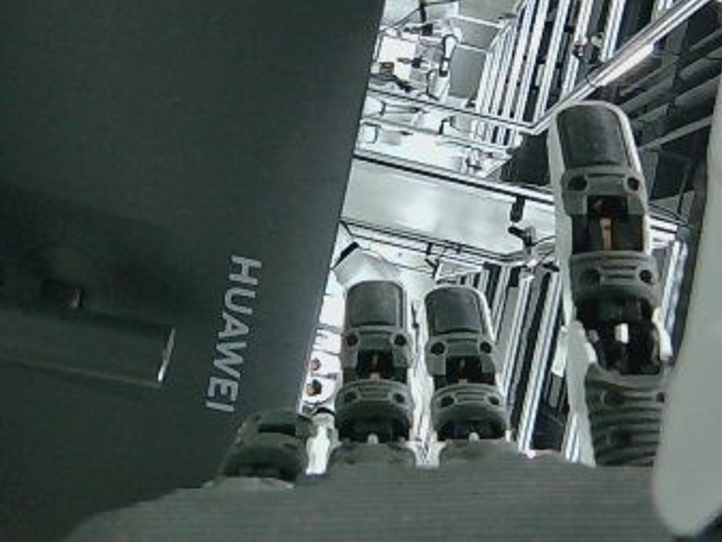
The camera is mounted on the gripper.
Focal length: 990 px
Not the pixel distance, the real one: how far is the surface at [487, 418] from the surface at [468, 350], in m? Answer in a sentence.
The distance is about 0.021 m.
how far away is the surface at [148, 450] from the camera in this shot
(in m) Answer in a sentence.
I'd estimate 0.667 m.
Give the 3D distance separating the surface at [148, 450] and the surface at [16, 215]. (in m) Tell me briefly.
approx 0.175 m
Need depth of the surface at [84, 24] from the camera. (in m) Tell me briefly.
Somewhere near 0.591 m.
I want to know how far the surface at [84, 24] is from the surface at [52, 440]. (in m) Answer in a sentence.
My estimate is 0.274 m.
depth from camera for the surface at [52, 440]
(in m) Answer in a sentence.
It's 0.674 m away.
